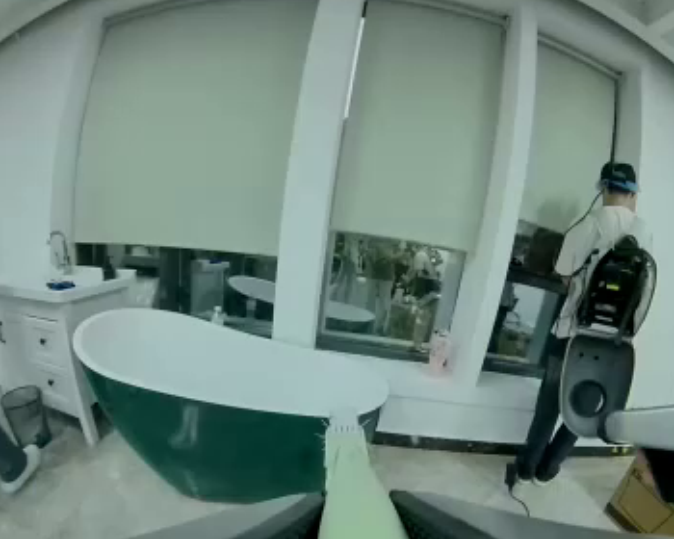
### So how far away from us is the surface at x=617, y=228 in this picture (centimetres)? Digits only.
97.9

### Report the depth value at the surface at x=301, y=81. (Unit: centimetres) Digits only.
150.7

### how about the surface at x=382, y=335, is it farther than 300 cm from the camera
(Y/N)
N

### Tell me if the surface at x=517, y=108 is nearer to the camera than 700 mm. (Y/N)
N

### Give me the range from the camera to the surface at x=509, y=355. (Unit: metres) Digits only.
1.756

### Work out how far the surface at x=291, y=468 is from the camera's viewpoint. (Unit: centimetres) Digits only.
86.8

